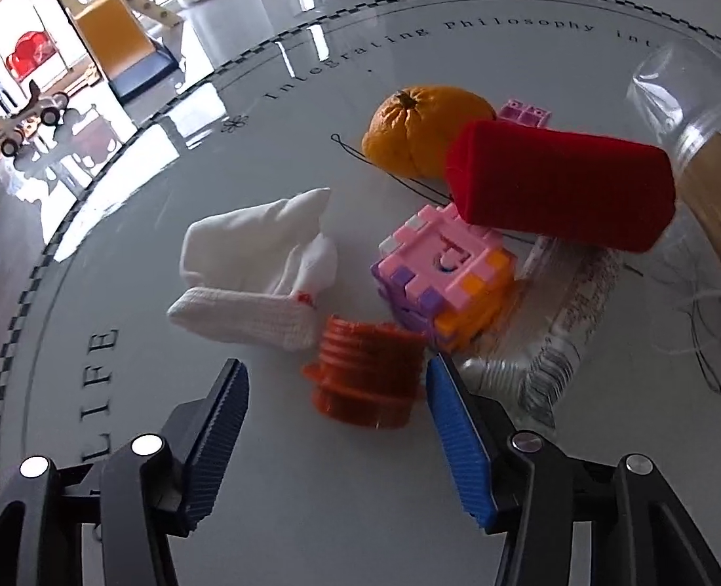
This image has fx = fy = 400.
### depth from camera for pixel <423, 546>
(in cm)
12.0 cm

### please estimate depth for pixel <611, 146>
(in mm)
110 mm

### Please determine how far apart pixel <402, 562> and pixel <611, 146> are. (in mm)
159 mm

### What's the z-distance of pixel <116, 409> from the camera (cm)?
17.2 cm

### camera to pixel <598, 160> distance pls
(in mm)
109 mm

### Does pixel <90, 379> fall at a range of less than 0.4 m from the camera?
yes

